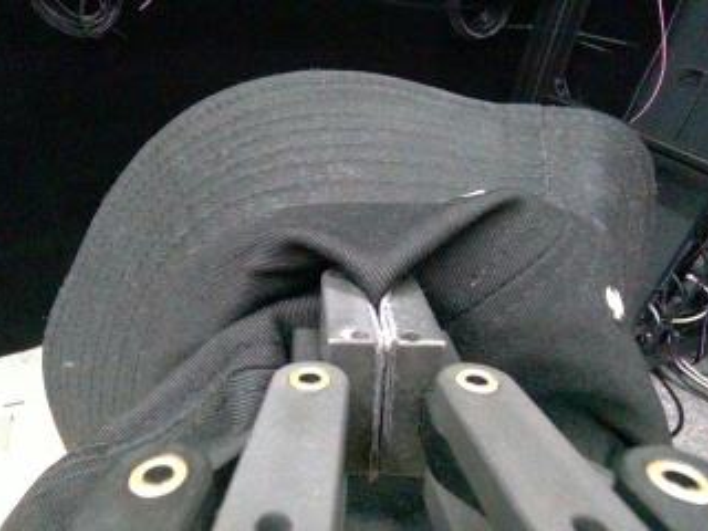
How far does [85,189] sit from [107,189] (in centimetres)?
4.3

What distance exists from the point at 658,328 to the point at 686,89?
27.91 inches

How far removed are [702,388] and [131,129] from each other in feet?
5.795

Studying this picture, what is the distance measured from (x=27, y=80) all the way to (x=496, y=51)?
3.521ft

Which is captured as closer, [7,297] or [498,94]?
[7,297]

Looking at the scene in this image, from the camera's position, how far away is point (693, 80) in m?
1.066

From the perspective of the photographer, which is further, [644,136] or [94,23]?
[644,136]

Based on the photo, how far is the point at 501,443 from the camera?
5.9cm

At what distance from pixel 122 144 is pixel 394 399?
3.362ft

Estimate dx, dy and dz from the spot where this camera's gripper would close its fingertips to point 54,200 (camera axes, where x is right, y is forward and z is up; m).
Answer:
(-0.614, 0.823, 0.140)

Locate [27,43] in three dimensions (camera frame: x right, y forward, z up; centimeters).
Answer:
(-55.3, 76.7, 37.8)

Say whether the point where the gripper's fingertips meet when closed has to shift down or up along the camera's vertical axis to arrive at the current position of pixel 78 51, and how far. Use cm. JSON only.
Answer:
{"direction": "up", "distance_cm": 38.7}

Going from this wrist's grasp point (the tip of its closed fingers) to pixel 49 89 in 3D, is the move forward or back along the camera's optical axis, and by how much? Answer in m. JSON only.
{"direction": "forward", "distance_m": 0.710}

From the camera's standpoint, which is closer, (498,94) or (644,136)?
(644,136)

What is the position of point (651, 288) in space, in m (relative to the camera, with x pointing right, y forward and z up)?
(0.718, 1.220, -0.056)

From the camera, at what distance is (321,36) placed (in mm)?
1026

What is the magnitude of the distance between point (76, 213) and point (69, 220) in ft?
0.068

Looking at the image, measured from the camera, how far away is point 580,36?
1.204m

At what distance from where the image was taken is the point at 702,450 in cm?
138.0

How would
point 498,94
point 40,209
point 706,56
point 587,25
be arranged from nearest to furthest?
point 40,209, point 706,56, point 587,25, point 498,94

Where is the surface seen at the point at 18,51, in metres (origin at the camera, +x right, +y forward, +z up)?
(-0.570, 0.769, 0.364)

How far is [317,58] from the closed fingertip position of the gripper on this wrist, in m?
1.052

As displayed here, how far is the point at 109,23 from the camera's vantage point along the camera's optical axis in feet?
2.621

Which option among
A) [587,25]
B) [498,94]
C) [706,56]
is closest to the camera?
[706,56]

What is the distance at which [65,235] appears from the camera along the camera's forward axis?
3.242 feet

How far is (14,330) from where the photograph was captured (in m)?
1.050

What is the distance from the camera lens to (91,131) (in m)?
0.900
